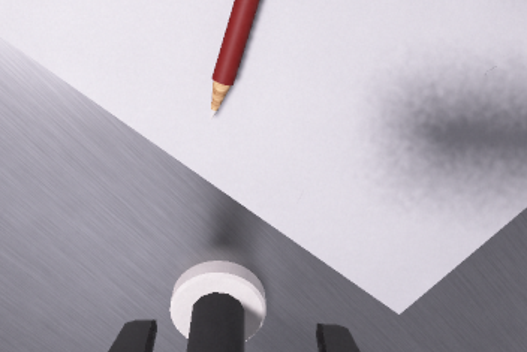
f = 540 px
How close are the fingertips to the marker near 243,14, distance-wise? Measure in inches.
11.4 in
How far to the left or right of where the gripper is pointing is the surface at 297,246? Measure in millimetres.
right: 47 mm
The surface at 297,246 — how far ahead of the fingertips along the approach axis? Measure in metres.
0.306 m
